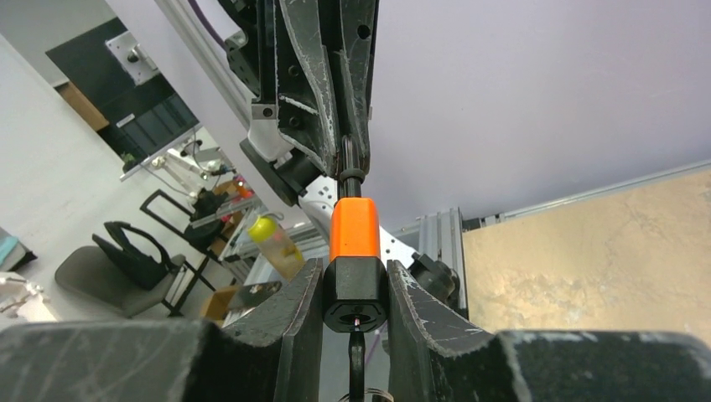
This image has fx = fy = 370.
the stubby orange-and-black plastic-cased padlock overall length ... 45 millimeters.
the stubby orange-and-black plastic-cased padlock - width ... 18 millimeters.
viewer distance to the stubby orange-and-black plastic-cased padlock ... 117 millimeters.
